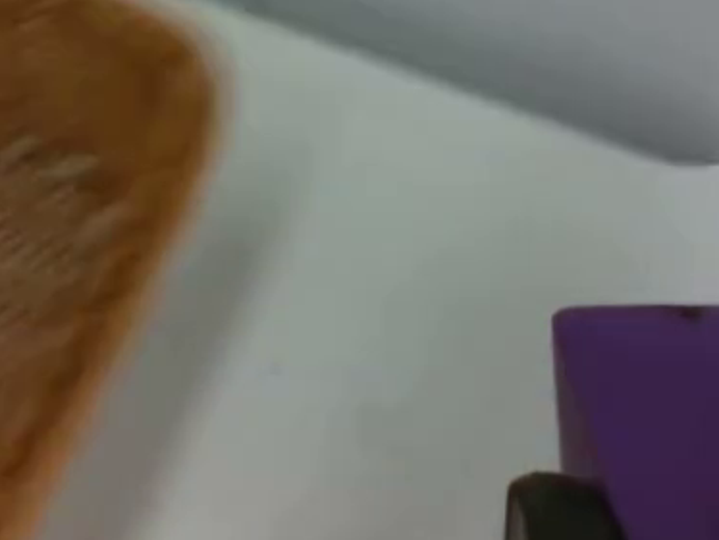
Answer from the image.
Query: Out of the surface at x=608, y=434 and the surface at x=465, y=263, which is closer in? Format: JSON
Result: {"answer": "surface at x=608, y=434"}
Query: closer to camera: the surface at x=444, y=41 or the surface at x=162, y=116? Format: JSON
Result: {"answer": "surface at x=162, y=116"}
Query: Which is more close to camera, the surface at x=519, y=105 or the surface at x=288, y=288? Format: JSON
Result: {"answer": "surface at x=288, y=288"}
